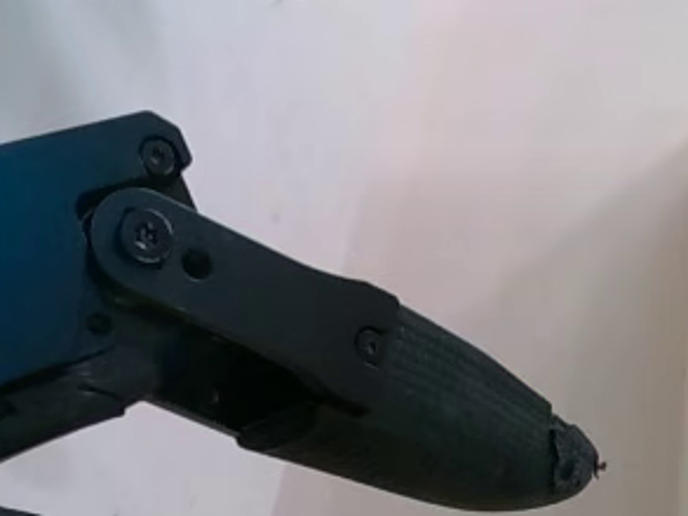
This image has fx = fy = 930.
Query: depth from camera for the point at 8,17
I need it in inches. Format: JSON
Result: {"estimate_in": 12.8}
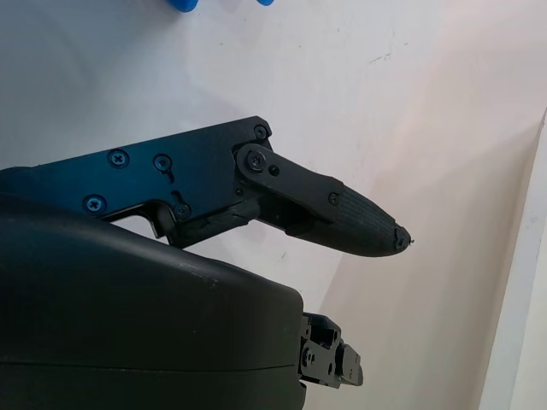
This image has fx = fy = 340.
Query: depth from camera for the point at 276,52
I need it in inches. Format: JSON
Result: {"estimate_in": 12.6}
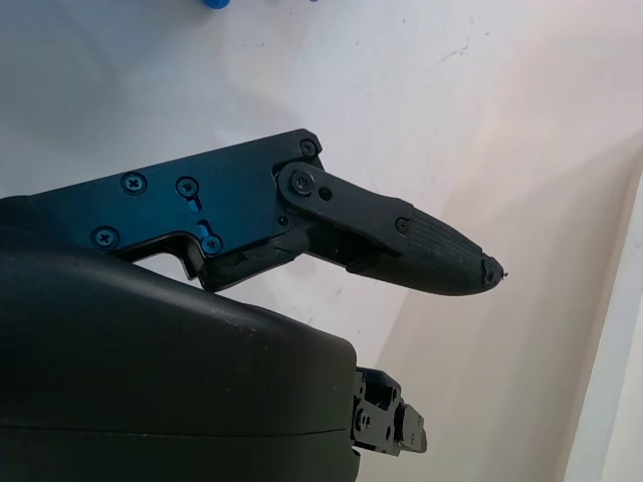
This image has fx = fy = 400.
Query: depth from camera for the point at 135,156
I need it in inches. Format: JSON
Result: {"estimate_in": 8.1}
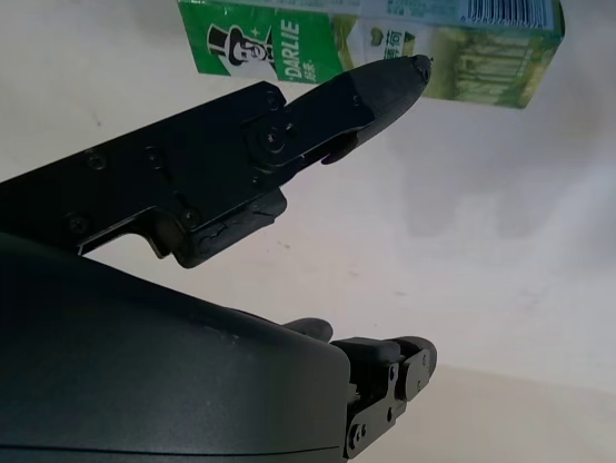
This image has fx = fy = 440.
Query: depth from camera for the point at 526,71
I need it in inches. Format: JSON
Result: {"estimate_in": 6.3}
